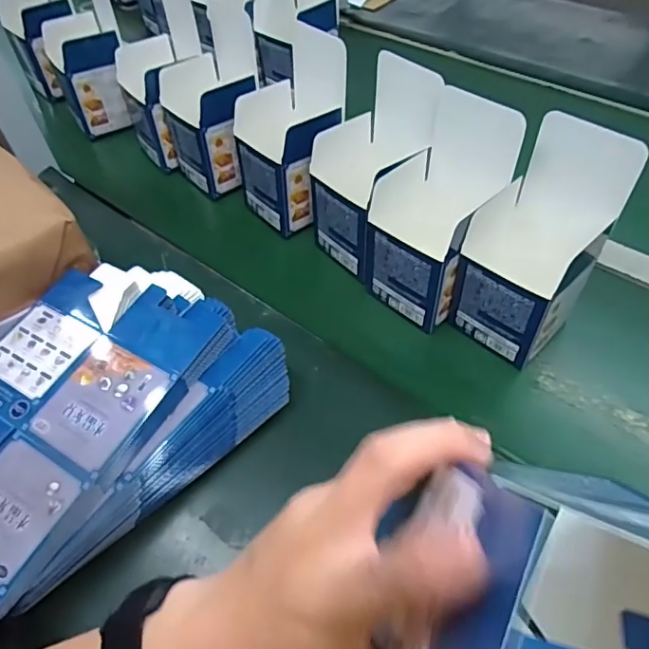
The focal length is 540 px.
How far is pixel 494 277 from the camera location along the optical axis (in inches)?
16.90

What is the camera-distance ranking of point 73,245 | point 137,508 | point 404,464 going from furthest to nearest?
1. point 73,245
2. point 137,508
3. point 404,464

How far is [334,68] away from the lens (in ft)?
1.67

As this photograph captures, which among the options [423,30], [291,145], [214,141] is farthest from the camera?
[423,30]

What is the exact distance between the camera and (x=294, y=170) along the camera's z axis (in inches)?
20.96

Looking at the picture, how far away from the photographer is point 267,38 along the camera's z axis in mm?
724

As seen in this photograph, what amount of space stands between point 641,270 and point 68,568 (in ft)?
1.83

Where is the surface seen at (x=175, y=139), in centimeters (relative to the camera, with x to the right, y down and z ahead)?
(-17.6, -21.7, 63.2)

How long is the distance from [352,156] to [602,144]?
22.9cm

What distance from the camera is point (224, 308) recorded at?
0.46 m

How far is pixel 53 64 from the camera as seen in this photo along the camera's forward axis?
69.4 cm

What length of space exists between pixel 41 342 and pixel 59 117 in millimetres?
524

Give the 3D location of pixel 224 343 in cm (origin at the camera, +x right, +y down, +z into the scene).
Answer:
(-7.9, 1.5, 42.1)

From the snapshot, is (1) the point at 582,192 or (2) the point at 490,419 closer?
(1) the point at 582,192

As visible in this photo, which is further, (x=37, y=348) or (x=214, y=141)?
(x=214, y=141)

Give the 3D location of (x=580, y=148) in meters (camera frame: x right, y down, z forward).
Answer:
(0.187, -0.129, 0.392)

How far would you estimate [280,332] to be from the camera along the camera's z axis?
0.49 metres

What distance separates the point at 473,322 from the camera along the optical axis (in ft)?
1.58

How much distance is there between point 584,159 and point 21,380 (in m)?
0.45

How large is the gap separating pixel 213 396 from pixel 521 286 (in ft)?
0.82

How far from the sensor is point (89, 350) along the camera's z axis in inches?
16.29

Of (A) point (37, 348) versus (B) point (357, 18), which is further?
(B) point (357, 18)

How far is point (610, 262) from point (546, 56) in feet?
1.37
